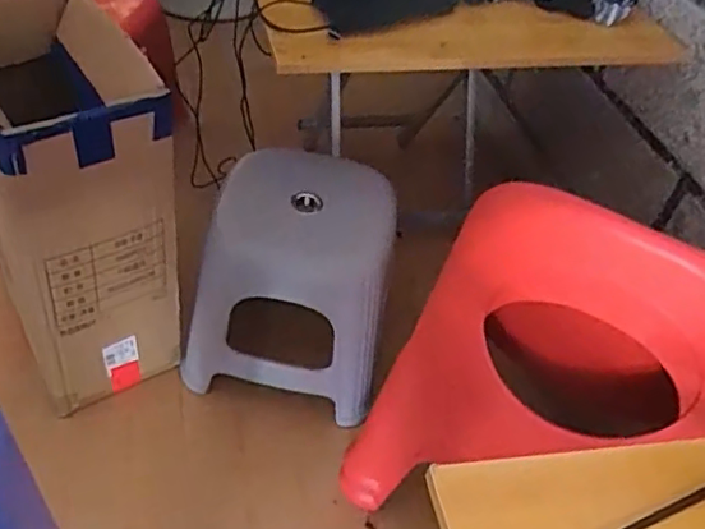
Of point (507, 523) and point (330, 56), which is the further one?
point (330, 56)

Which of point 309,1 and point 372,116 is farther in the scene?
point 372,116

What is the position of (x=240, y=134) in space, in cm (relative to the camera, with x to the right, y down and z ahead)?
(-31.1, -36.0, 193.0)

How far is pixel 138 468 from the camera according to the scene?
1.07 meters

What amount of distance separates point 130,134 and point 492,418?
1.652 feet

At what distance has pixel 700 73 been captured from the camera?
1.12m

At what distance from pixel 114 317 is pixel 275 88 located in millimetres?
712

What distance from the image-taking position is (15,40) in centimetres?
101.0

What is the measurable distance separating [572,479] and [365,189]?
59.2cm

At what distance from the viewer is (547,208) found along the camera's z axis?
0.66 metres

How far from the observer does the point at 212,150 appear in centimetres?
194.9

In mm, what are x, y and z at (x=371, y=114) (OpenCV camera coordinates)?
(40, -344, 1621)

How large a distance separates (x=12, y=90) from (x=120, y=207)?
0.36m

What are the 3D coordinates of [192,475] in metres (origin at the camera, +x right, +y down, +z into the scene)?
(-0.240, 0.312, 1.067)

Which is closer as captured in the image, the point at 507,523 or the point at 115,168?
the point at 507,523

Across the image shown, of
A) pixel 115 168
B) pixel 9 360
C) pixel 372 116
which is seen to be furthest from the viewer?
pixel 372 116

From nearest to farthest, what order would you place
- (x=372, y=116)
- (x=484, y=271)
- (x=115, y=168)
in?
(x=484, y=271) < (x=115, y=168) < (x=372, y=116)

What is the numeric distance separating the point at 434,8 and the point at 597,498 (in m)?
0.81

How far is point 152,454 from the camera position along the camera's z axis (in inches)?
42.56

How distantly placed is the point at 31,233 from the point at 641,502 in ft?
2.23

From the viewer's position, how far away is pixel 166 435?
110.3 centimetres

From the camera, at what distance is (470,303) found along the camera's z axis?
2.464 ft

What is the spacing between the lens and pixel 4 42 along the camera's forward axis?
1.01 meters
